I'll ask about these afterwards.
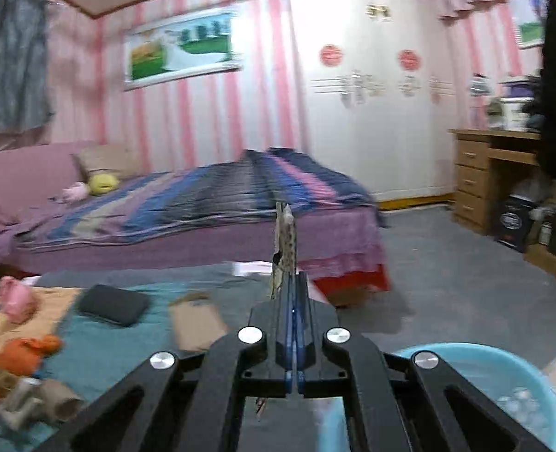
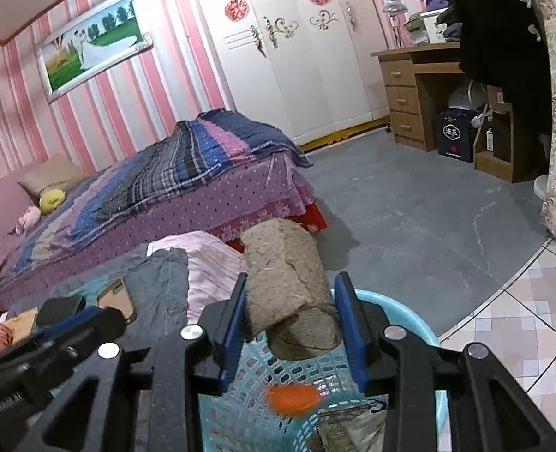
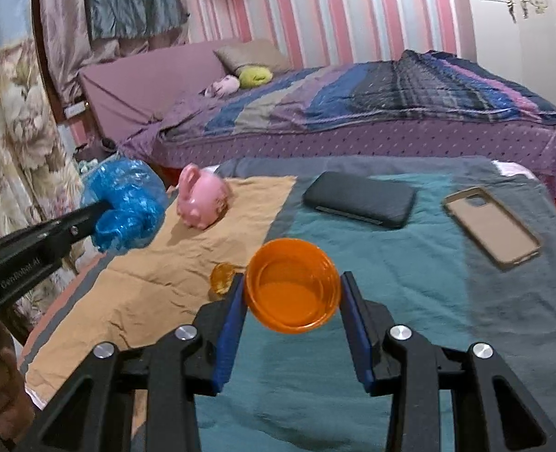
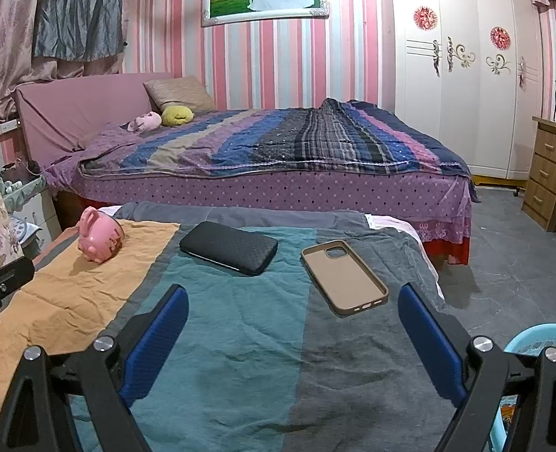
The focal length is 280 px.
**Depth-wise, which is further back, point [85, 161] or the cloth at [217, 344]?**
Point [85, 161].

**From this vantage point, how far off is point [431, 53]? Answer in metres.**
About 1.68m.

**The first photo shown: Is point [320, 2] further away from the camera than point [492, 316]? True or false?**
True.

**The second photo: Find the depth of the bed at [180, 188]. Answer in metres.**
About 0.96m.

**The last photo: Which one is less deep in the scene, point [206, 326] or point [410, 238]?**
Point [206, 326].

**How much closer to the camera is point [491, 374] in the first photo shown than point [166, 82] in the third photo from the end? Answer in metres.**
2.16m.

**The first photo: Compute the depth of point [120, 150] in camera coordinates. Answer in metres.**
About 2.60m.

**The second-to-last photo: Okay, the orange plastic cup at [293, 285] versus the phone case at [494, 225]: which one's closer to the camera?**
The orange plastic cup.

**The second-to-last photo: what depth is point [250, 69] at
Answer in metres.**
About 1.85m.

